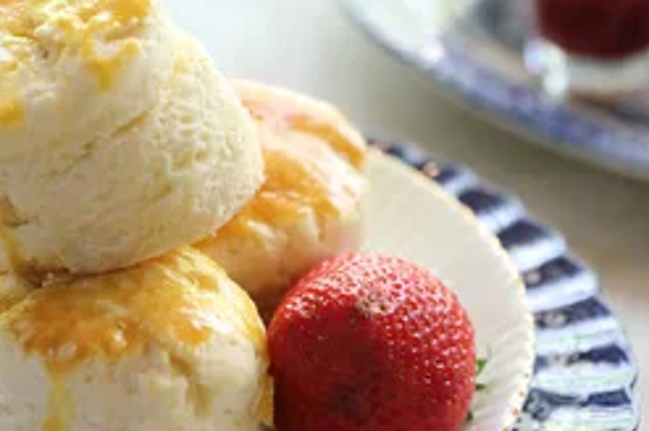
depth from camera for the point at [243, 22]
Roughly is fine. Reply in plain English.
I'd say 752 mm.
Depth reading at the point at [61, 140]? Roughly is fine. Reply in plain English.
Close to 518 mm.
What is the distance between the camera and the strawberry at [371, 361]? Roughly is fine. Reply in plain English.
I'd estimate 540 mm.
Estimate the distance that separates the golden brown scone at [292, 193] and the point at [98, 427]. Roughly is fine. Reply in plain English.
Straight line: 76 mm.
